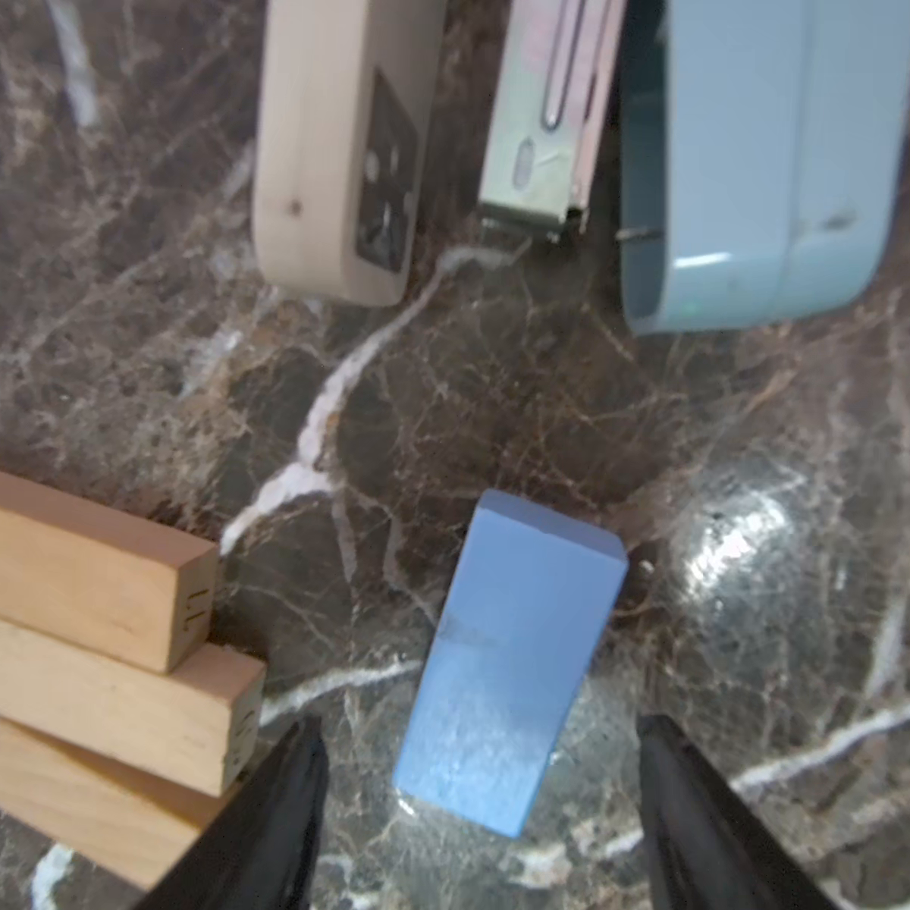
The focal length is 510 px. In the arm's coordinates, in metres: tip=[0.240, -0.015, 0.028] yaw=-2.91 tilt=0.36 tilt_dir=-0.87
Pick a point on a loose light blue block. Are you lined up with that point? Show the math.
Loose light blue block: pixel (513, 661)
Where the gripper would land: (487, 729)
Offset right in the image ≈ 0.005 m
Offset up in the image ≈ 0.014 m
Image right, in the arm's axes = (cos(yaw), sin(yaw)) = (cos(-2.91), sin(-2.91)) = (-0.973, -0.230)
Image up, in the arm's axes = (-sin(yaw), cos(yaw)) = (0.230, -0.973)
Move = offset right × image right + offset up × image up = 0.005 × (-0.973, -0.230) + 0.014 × (0.230, -0.973) = (-0.002, -0.015) m
Goal = tip + move = (0.240, -0.015) + (-0.002, -0.015) = (0.238, -0.030) m
Length of the move = √((-0.002)² + (-0.015)²) = 0.015 m
Lined up (within 0.02 m)? 0.015 < 0.02, so yes
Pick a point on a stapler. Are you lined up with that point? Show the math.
Stapler: pixel (767, 157)
Where the gripper would land: (487, 729)
Offset right in the image ≈ 0.036 m
Offset up in the image ≈ 0.087 m
Image right, in the arm's axes = (cos(yaw), sin(yaw)) = (cos(-2.91), sin(-2.91)) = (-0.973, -0.230)
Image up, in the arm's axes = (-sin(yaw), cos(yaw)) = (0.230, -0.973)
Move = offset right × image right + offset up × image up = 0.036 × (-0.973, -0.230) + 0.087 × (0.230, -0.973) = (-0.015, -0.093) m
Goal = tip + move = (0.240, -0.015) + (-0.015, -0.093) = (0.225, -0.108) m
Length of the move = √((-0.015)² + (-0.093)²) = 0.094 m
Lined up (within 0.02 m)? 0.094 ≥ 0.02, so no
